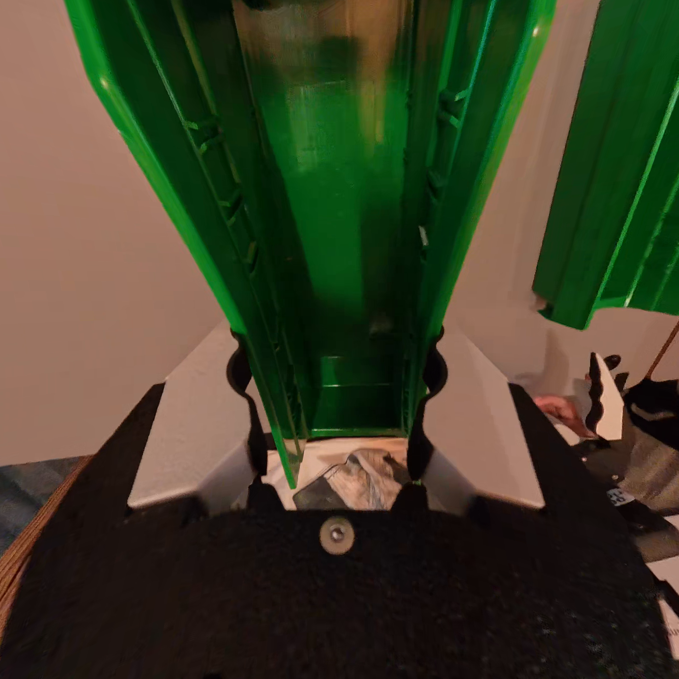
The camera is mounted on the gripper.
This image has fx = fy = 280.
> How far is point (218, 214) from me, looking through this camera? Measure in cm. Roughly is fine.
10 cm.
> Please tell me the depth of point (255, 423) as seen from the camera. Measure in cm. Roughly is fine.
8 cm.
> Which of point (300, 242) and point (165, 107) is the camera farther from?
Point (300, 242).
